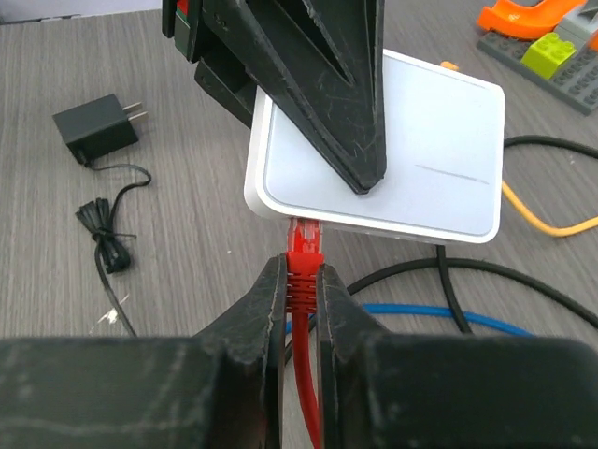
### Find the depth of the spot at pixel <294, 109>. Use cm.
It's 13.2cm away.

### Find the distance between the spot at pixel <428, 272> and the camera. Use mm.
I'd estimate 280mm.

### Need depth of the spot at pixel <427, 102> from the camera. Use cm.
Its depth is about 15.2cm.

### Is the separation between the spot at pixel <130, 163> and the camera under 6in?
no

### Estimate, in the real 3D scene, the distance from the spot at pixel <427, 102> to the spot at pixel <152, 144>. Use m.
About 0.244m apart.

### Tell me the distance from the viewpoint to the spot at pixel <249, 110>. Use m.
Somewhere near 0.166m.

